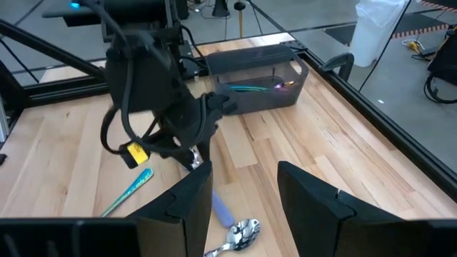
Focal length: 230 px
- How far are the fingers' ends from the silver spoon seen at (243, 232)?
(a) 8.9 in (b) 23.6 in (c) 14.5 in (d) 5.5 in
- (a)
- left/right + up/down from the gripper axis to the pale lilac handle seen at (223, 213)
(a) left by 0.6 in, down by 7.0 in (b) left by 0.6 in, up by 7.0 in
- (a)
